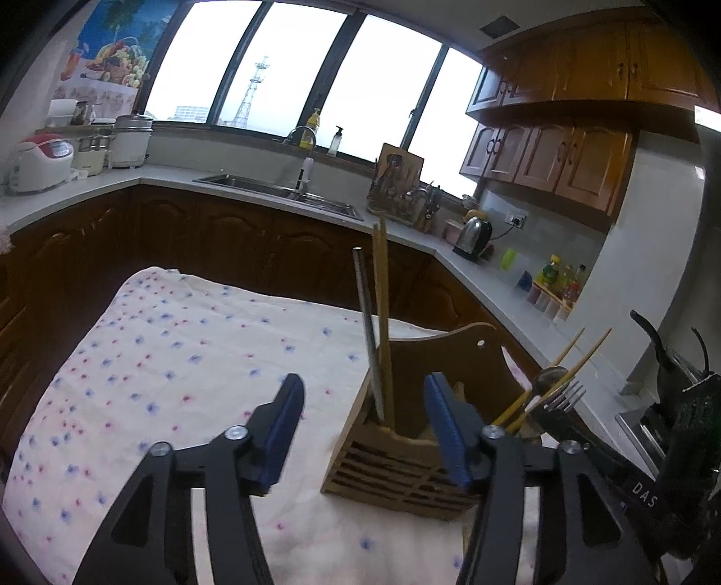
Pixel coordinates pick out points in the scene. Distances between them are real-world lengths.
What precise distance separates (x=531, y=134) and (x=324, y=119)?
1183 millimetres

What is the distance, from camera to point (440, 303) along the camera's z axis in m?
1.084

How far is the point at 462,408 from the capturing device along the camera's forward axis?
3.47 inches

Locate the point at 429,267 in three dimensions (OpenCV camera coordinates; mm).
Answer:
(281, -175, 1141)

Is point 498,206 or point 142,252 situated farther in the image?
point 498,206

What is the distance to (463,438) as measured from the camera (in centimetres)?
7.3

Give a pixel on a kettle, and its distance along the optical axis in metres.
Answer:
(473,234), 1.338 metres

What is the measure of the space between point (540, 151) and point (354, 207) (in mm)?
1067

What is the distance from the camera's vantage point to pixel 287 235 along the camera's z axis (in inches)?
40.00

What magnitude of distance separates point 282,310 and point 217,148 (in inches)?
60.00

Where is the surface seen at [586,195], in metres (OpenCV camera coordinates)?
(0.891, -0.451, 0.768)

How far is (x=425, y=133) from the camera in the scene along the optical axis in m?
1.452

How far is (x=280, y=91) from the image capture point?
1266 mm

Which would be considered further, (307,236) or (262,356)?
(307,236)

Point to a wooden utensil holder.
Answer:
(405,455)

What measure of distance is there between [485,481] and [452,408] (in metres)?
0.031

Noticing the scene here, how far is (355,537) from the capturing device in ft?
0.582

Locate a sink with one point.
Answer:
(279, 189)

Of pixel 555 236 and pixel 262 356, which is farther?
pixel 555 236

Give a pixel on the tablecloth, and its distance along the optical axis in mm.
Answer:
(180, 360), 275 mm

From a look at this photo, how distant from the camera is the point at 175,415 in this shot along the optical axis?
216mm
